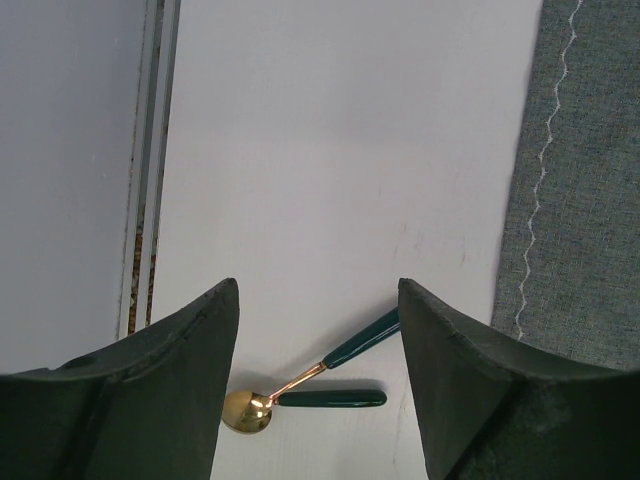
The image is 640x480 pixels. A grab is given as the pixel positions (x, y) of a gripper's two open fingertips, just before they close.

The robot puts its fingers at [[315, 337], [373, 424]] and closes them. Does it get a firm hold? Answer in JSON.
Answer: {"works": true}

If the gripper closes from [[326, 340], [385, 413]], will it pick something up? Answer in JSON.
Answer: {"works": true}

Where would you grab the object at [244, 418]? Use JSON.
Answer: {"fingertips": [[314, 347], [345, 417]]}

